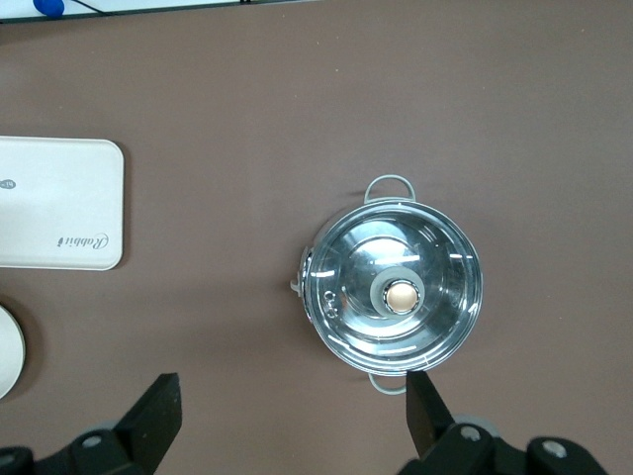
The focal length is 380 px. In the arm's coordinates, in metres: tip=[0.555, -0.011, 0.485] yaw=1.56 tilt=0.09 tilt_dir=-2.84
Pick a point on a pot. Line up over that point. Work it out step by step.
Pot: pixel (388, 284)
Spot straight below the gripper: (317, 272)
Gap right in the image ≈ 0.091 m
Gap up in the image ≈ -0.009 m
Image right, in the arm's axes = (cos(yaw), sin(yaw)) = (cos(1.56), sin(1.56)) = (0.011, 1.000)
Image up, in the arm's axes = (-sin(yaw), cos(yaw)) = (-1.000, 0.011)
Move = gap right × image right + gap up × image up = 0.091 × (0.011, 1.000) + (-0.009) × (-1.000, 0.011) = (0.010, 0.091) m
Goal = tip + move = (0.555, -0.011) + (0.010, 0.091) = (0.565, 0.080) m
Distance to move = √(0.010² + 0.091²) = 0.092 m
Lined up to begin with (within 0.02 m)? 0.092 ≥ 0.02, so no
